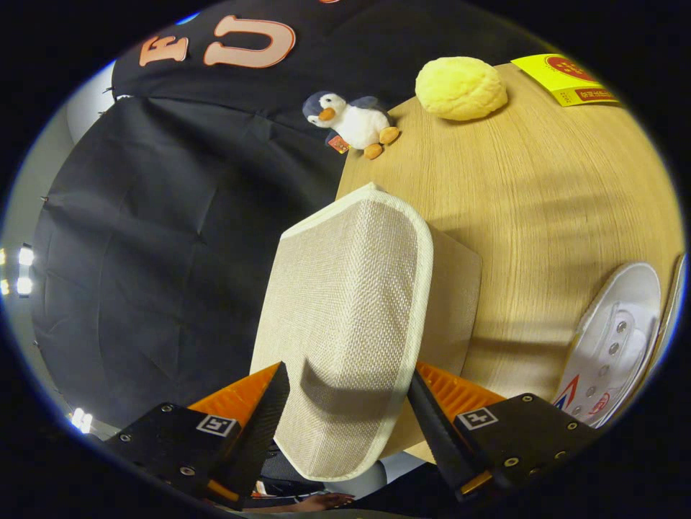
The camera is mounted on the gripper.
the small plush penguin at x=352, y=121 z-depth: 16.9 in.
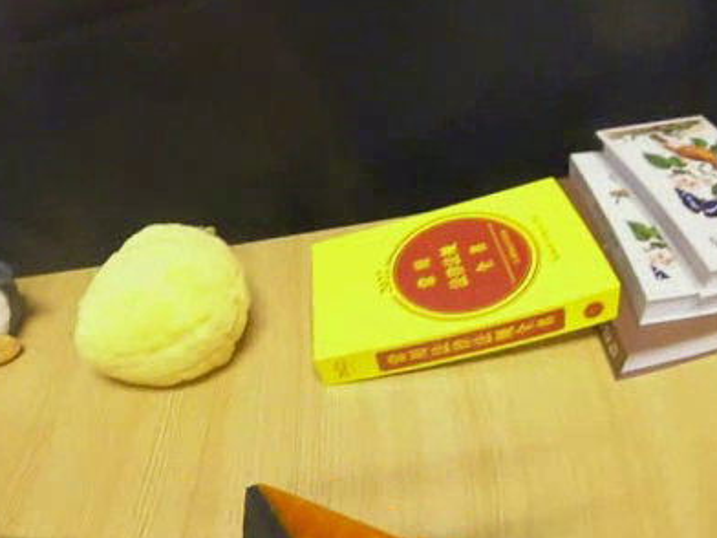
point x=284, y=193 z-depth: 29.2 in.
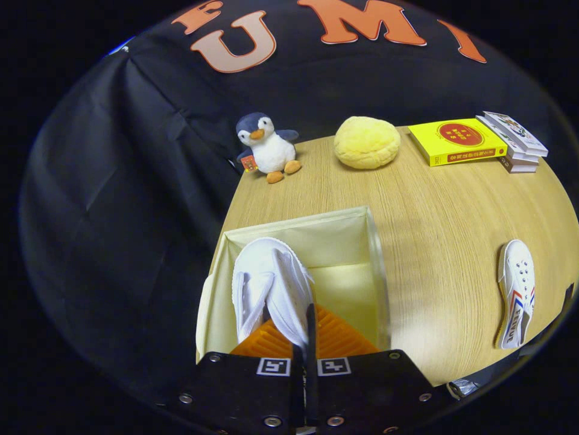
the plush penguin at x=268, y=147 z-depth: 19.7 in.
